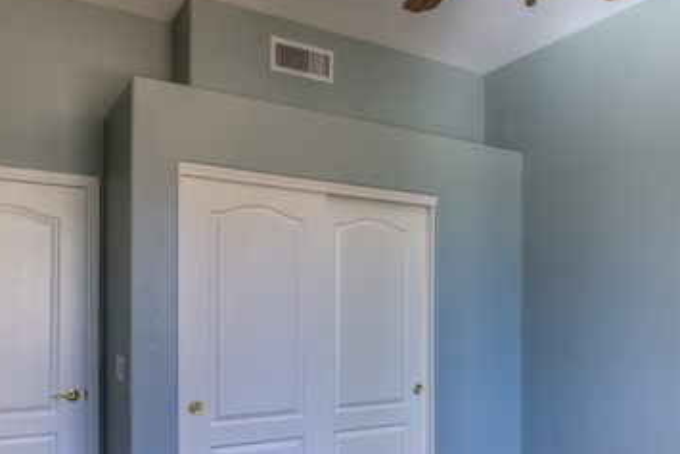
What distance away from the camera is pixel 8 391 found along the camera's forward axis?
10.9 ft

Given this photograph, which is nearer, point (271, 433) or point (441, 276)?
point (271, 433)

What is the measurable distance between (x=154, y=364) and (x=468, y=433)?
2012 mm

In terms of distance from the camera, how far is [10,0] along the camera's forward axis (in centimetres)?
351

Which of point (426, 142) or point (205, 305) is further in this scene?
point (426, 142)

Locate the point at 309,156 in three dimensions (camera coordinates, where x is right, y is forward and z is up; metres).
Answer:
(-0.16, 3.43, 0.39)

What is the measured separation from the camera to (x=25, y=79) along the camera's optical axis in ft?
11.5

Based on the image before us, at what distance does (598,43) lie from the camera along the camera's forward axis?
3.70 m

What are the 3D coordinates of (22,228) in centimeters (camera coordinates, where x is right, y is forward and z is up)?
(-170, 342, -2)

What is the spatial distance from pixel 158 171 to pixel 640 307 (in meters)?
2.66

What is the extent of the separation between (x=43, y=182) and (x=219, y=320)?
1.27 metres

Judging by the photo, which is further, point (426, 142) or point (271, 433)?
point (426, 142)

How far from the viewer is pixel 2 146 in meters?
3.41

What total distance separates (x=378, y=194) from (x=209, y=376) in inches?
55.4

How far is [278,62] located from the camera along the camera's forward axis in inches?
150

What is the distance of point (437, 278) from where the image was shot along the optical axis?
381 cm

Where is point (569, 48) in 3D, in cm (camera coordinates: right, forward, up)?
(147, 389, 113)

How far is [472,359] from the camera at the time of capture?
3.87 meters

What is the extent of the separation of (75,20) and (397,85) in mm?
1994

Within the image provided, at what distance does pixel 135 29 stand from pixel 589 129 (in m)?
2.80

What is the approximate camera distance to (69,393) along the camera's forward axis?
3.43m
